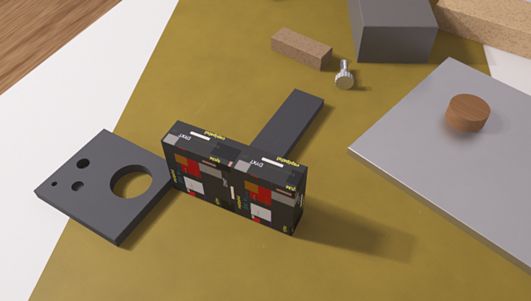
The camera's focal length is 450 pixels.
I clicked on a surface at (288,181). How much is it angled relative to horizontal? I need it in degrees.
0
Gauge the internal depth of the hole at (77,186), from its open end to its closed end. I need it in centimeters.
0.4
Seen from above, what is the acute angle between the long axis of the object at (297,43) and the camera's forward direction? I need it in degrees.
53
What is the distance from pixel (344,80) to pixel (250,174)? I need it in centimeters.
19.1
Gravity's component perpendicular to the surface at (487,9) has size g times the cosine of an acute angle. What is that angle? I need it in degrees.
0
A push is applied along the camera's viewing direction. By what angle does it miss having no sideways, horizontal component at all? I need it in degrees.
40
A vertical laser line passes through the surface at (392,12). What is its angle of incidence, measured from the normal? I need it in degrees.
0
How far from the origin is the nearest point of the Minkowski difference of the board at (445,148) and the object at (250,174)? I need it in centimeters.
7.8
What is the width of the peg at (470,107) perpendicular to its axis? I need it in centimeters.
3.7
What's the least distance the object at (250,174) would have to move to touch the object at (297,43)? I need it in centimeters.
17.7
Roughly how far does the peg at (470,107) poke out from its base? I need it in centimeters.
1.5
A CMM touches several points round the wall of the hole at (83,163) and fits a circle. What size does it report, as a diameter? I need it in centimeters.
1.2
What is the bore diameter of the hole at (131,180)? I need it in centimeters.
3.6
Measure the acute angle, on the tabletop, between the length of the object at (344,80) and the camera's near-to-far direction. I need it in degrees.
6
